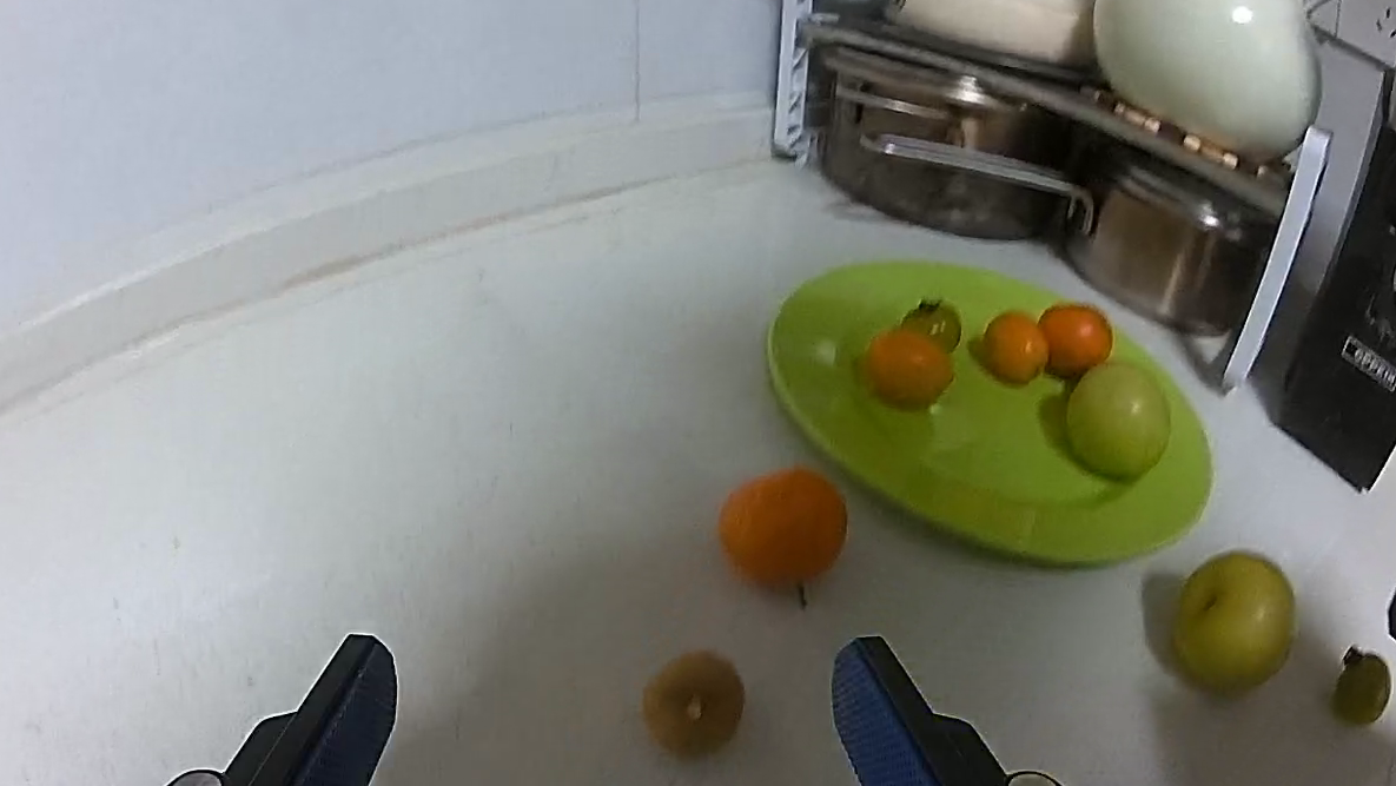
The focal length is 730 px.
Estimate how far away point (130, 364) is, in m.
0.351
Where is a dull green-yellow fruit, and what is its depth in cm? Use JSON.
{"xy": [696, 697], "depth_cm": 17.8}
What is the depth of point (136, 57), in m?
0.289
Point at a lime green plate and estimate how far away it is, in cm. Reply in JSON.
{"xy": [985, 468], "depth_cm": 26.7}
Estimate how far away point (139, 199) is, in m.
0.336
